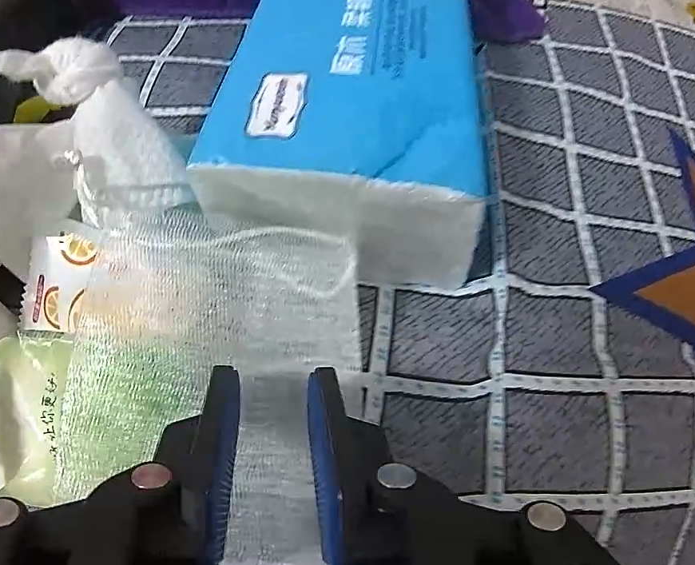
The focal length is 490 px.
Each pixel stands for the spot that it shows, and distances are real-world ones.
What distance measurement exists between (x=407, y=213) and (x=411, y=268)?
0.093ft

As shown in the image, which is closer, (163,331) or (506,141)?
(163,331)

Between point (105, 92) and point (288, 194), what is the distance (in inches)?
2.99

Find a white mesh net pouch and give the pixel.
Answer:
(232, 288)

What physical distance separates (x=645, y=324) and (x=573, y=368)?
1.60 inches

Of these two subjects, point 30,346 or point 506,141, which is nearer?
point 30,346

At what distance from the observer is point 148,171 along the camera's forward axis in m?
0.144

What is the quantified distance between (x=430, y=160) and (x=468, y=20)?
79mm

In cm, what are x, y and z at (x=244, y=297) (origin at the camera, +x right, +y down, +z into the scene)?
(-3.0, 0.5, 14.1)

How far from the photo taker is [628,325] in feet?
0.534

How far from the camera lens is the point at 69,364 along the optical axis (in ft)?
0.410

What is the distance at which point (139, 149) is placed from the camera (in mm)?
144

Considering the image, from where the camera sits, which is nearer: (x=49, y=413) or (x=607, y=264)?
(x=49, y=413)

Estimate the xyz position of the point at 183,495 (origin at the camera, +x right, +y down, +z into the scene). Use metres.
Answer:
(-0.026, 0.036, 0.074)

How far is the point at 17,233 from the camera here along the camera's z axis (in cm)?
13.7

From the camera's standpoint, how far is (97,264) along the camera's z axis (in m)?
0.137

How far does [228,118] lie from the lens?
5.55 inches

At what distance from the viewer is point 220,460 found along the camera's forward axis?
85 millimetres
